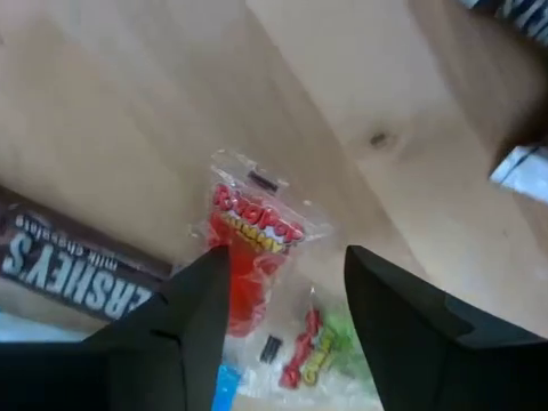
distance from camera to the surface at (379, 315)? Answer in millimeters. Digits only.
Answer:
86
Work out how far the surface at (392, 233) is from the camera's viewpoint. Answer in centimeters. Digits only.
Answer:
12
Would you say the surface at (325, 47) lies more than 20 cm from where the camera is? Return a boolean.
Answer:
false
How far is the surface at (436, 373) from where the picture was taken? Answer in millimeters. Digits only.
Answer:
65
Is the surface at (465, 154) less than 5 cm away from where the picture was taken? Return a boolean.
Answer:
false
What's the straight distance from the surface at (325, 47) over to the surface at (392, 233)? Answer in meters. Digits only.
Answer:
0.06
